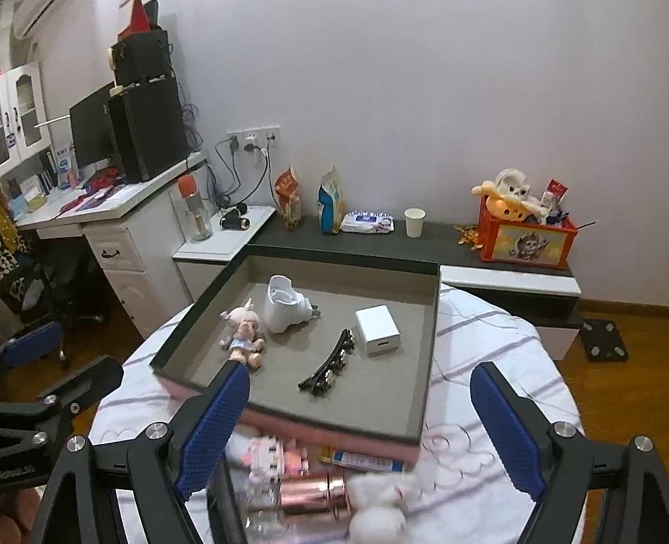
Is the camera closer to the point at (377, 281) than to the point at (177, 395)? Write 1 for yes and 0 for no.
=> 0
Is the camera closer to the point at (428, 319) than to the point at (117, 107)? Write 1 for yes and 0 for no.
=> 1
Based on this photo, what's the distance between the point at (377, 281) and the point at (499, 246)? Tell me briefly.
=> Straight-line distance, the point at (377, 281) to the point at (499, 246): 0.725m.
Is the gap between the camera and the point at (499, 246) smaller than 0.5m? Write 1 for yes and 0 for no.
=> 0
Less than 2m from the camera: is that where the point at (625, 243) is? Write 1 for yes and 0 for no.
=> 1
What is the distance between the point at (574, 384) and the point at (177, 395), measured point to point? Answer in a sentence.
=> Taking depth into account, the point at (574, 384) and the point at (177, 395) are 1.339m apart.
